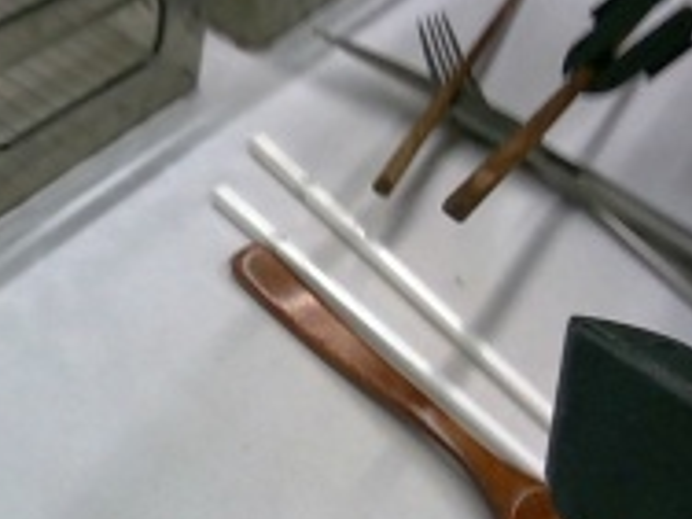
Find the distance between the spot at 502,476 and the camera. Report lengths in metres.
Roughly 0.235m
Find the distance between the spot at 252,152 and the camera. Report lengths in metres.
Roughly 0.319m
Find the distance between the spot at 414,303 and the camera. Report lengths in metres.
Roughly 0.286m
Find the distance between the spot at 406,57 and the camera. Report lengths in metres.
Roughly 0.387m
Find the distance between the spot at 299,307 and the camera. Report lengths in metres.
Roughly 0.265m
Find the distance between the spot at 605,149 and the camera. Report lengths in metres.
Roughly 0.371m
